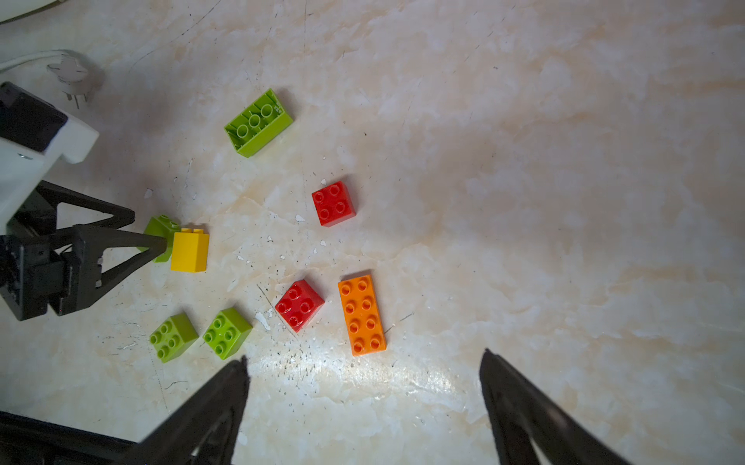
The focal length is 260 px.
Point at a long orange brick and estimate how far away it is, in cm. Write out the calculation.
Pixel: (361, 314)
Opposite edges: (345, 319), (378, 312)
Apparent size = √((378 - 345)² + (319 - 312)²) = 34 px
True size ≈ 3.2 cm
Distance = focal length · true size / apparent size = 260 · 3.2 / 34 = 24.5 cm
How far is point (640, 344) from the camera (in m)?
0.204
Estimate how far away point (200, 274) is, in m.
0.290
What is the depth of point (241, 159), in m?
0.293
